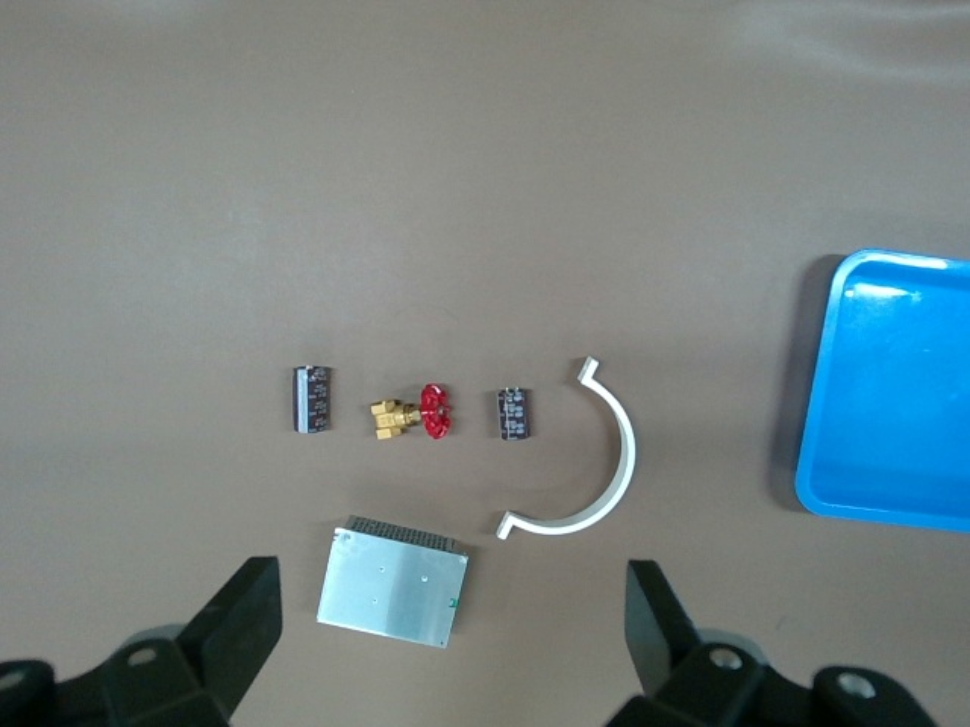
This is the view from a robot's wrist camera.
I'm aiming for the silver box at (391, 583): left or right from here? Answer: left
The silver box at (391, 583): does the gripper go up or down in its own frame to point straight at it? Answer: down
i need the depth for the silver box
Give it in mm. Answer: 563 mm
